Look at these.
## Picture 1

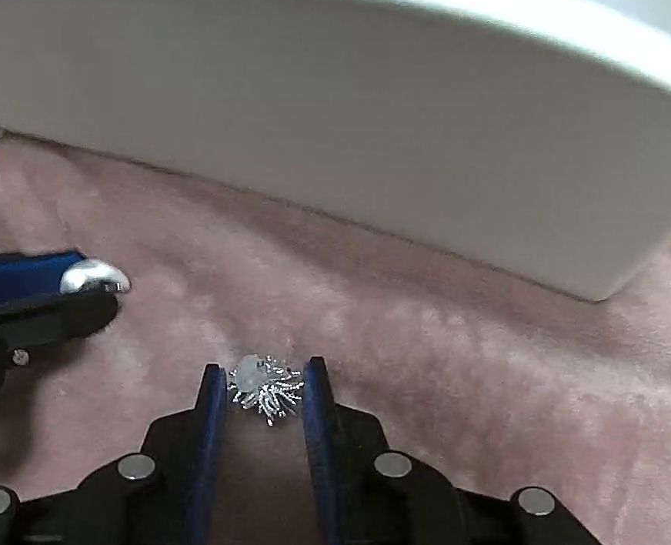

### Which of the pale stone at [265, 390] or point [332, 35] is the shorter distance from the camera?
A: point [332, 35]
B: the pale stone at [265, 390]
A

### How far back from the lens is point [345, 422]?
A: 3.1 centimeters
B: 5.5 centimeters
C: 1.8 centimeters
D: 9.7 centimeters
D

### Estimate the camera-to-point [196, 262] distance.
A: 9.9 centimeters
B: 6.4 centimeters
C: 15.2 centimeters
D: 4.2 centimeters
C

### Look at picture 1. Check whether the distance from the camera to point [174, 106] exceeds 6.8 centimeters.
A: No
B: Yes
B

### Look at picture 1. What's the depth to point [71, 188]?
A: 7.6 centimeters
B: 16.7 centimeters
B

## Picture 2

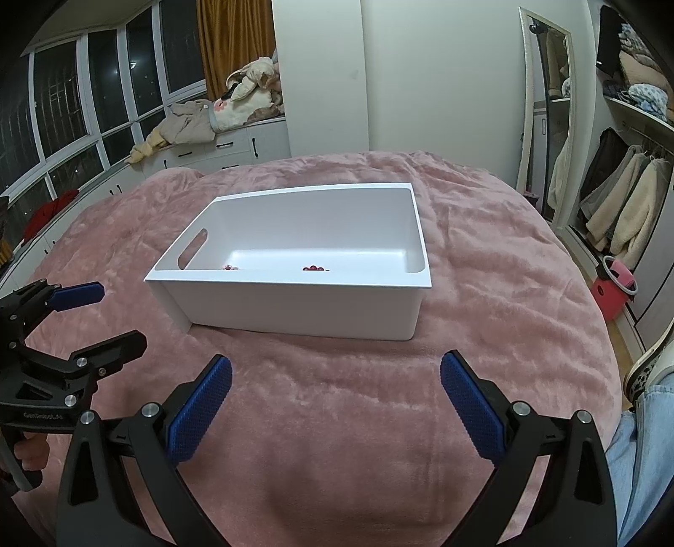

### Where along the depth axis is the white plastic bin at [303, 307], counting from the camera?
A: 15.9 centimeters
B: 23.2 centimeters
B

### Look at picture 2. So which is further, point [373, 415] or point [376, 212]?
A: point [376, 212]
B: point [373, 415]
A

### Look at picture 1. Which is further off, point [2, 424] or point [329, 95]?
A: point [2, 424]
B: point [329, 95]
A

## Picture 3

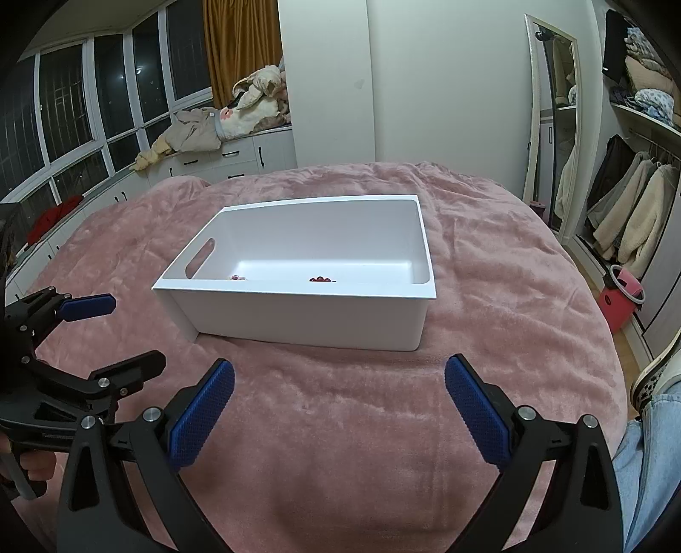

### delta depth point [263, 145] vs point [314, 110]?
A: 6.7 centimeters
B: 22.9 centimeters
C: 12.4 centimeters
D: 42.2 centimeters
D

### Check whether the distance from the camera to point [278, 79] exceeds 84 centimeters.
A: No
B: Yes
B

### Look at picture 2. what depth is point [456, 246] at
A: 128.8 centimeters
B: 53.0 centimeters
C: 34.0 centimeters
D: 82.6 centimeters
C

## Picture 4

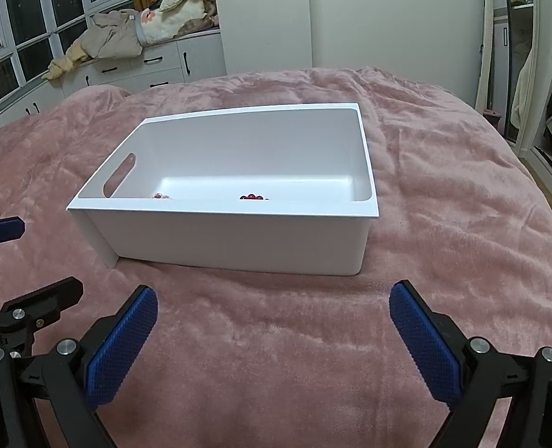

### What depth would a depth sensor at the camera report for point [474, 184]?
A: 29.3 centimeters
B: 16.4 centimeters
A

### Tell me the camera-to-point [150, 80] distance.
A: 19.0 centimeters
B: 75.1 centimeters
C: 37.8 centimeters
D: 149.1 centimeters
D

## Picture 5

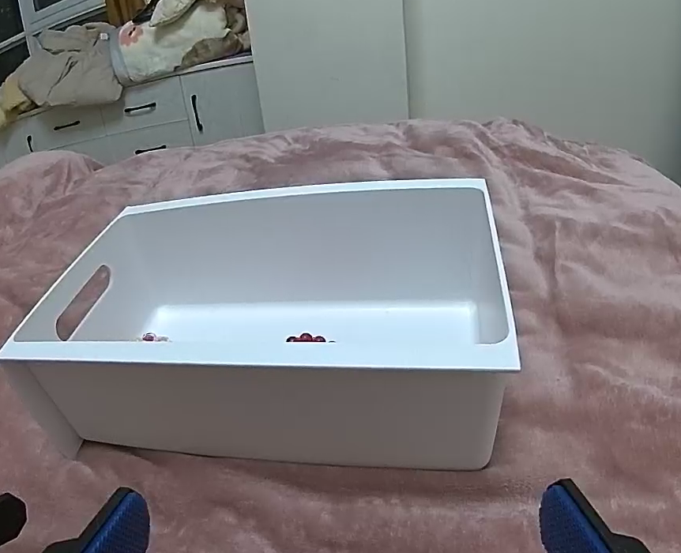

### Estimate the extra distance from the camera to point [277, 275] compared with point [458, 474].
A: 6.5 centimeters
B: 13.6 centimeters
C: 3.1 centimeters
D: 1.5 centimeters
B

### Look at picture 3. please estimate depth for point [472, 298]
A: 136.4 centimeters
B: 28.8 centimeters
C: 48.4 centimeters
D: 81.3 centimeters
B

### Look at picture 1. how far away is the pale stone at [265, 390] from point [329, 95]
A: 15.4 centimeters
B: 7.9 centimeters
B

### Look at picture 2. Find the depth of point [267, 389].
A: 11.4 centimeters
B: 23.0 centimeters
B

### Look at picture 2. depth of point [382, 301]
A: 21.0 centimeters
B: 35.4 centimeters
A

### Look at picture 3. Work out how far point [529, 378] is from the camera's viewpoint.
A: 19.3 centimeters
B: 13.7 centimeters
A

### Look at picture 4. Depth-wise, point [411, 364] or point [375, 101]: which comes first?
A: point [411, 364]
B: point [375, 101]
A

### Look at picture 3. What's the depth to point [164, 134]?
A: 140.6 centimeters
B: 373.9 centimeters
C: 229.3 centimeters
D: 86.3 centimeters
A

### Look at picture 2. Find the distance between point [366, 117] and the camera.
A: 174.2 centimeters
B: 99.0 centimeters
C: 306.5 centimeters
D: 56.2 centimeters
B

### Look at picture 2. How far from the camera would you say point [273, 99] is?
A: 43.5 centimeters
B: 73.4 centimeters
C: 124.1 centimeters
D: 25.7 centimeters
C

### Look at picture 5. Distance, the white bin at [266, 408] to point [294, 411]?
1.4 centimeters

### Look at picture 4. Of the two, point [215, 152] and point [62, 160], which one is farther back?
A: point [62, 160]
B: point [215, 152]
A

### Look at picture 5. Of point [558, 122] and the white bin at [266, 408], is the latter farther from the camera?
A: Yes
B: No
B

